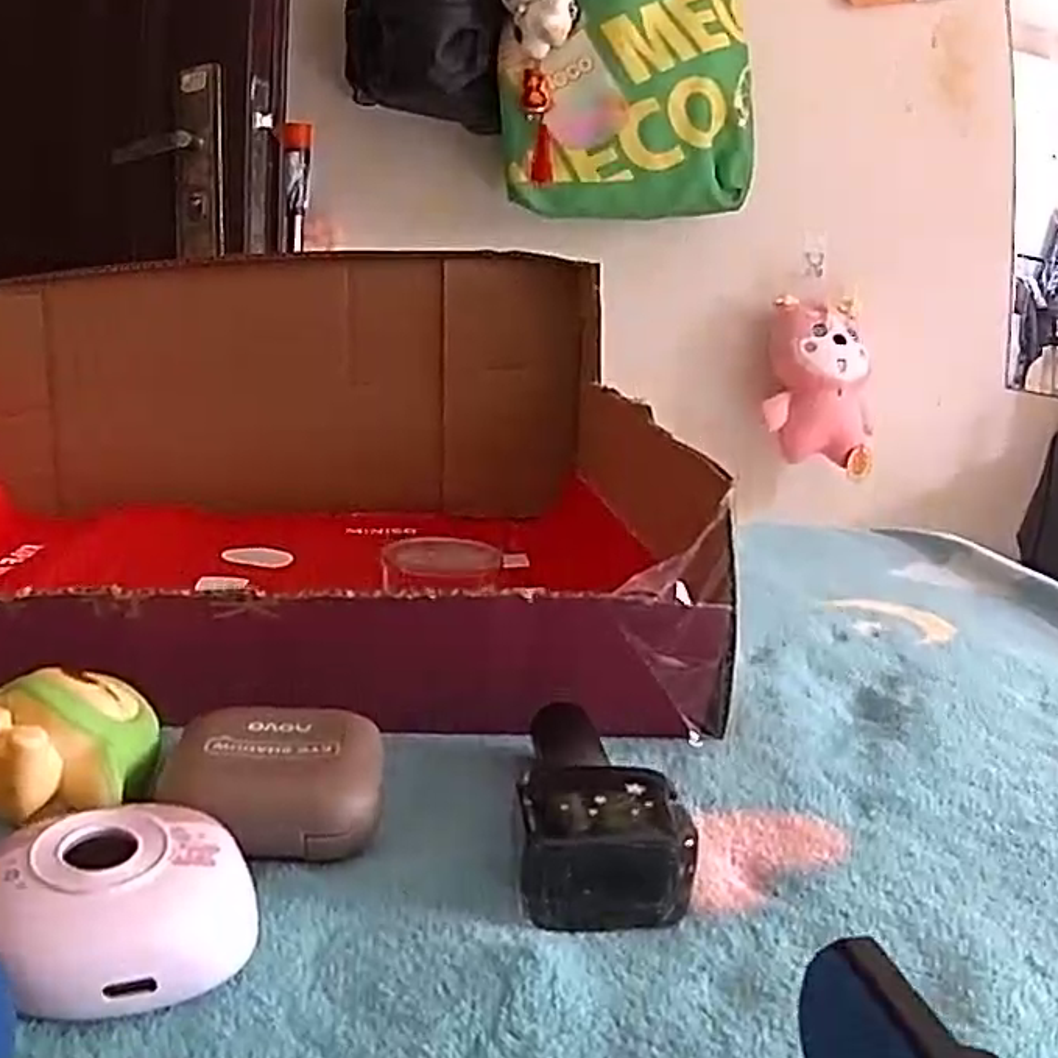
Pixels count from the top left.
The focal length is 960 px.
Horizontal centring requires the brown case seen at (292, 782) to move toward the right.
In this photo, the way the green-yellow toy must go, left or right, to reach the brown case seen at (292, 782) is right.
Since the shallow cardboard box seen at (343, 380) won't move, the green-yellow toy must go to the right in the image to meet it.
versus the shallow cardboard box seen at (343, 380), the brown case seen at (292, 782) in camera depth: closer
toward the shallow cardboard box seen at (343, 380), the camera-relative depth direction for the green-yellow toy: farther
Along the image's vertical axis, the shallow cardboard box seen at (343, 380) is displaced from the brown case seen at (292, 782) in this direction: up.
